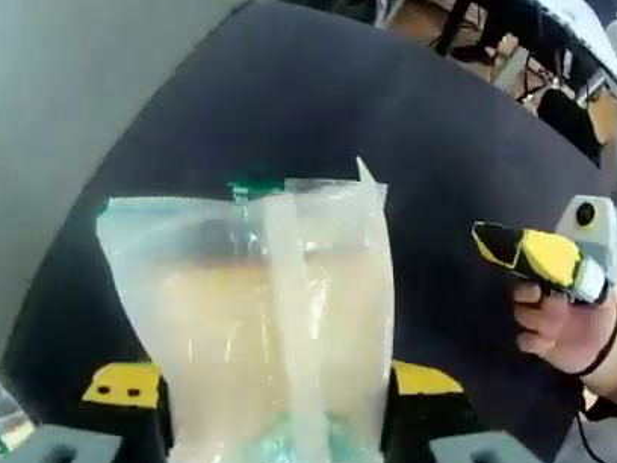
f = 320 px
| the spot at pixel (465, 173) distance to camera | 33.4 cm |
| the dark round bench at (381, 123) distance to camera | 34.5 cm |
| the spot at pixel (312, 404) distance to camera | 8.6 cm |
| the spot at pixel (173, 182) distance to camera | 31.2 cm |
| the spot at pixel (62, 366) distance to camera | 24.6 cm |
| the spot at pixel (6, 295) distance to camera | 23.9 cm |
